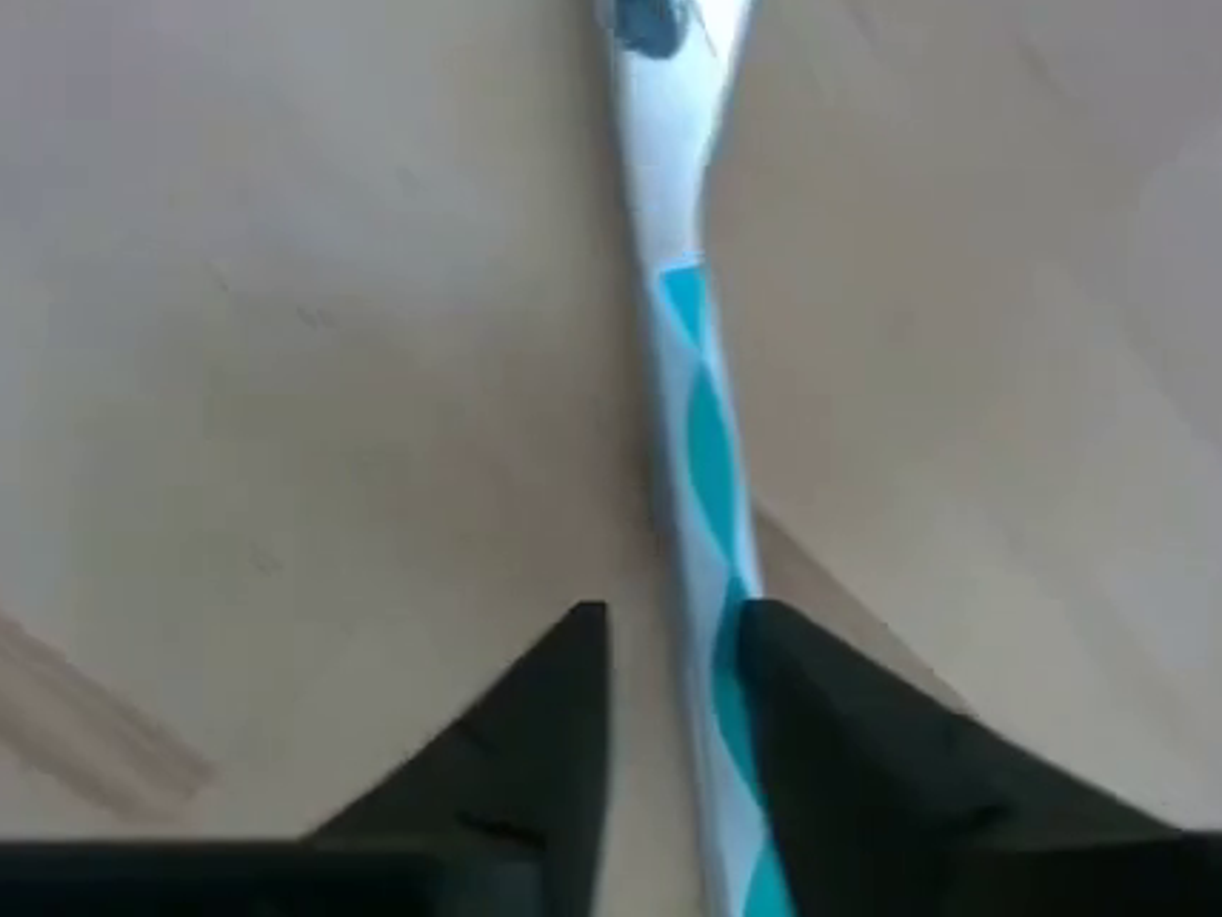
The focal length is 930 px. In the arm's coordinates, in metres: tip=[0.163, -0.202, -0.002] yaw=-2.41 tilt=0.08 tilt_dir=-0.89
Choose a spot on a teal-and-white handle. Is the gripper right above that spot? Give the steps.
Teal-and-white handle: at (749, 864)
Spot straight below the gripper: (693, 621)
Offset right in the image ≈ 0.008 m
Offset up in the image ≈ -0.036 m
Image right, in the arm's axes = (cos(yaw), sin(yaw)) = (cos(-2.41), sin(-2.41)) = (-0.744, -0.668)
Image up, in the arm's axes = (-sin(yaw), cos(yaw)) = (0.668, -0.744)
Move = offset right × image right + offset up × image up = 0.008 × (-0.744, -0.668) + (-0.036) × (0.668, -0.744) = (-0.030, 0.021) m
New position = tip + move = (0.163, -0.202) + (-0.030, 0.021) = (0.133, -0.181) m
Length of the move = √((-0.030)² + 0.021²) = 0.037 m
Lined up (within 0.02 m)? 0.037 ≥ 0.02, so no
